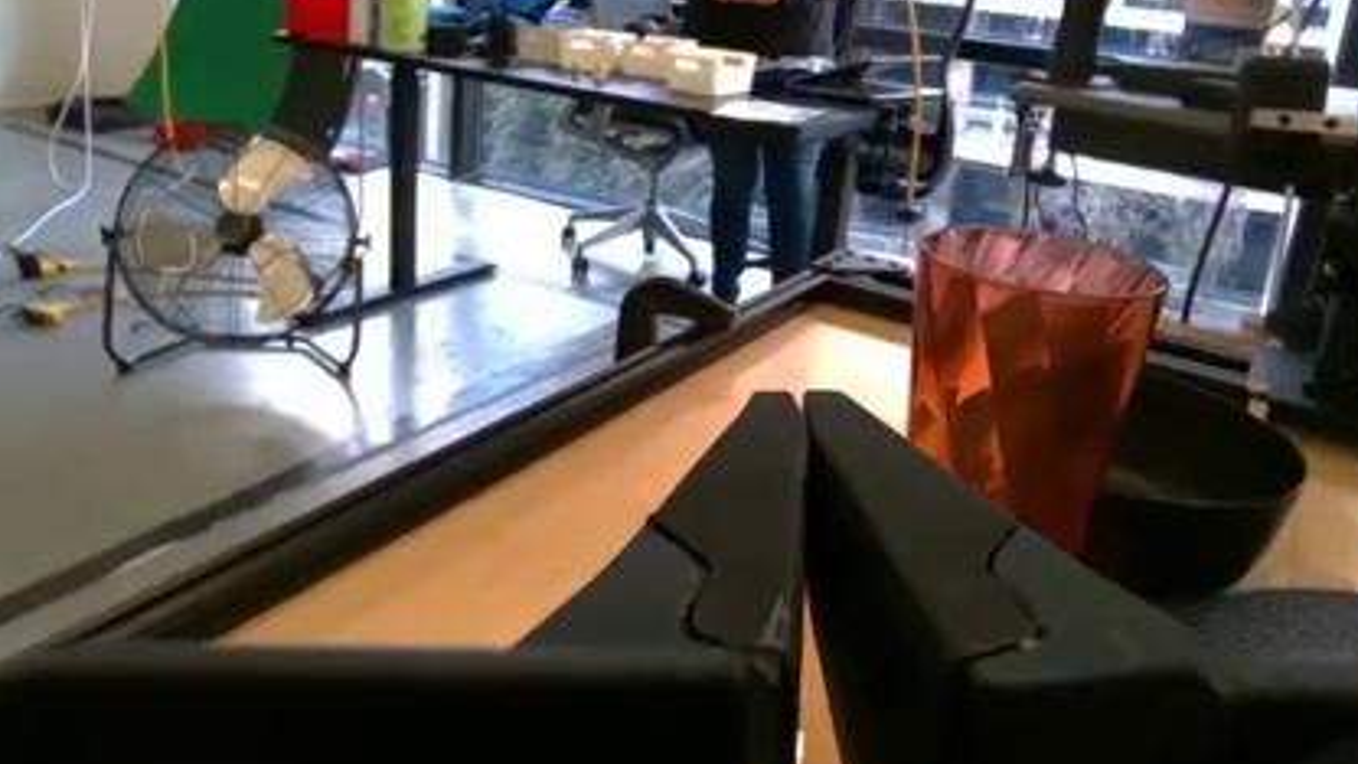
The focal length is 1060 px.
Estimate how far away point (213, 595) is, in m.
0.393
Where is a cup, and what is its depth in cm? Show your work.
Pixel: (1036, 302)
Edges: (912, 342), (1123, 411)
Span in the image = √((1123 - 912)² + (411 - 342)²) = 222 px
Real span ≈ 7.9 cm
Distance from the camera = focal length · real span / span in the image = 1060 · 7.9 / 222 = 37.7 cm
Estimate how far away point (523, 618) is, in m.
0.417
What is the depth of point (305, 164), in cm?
286.3
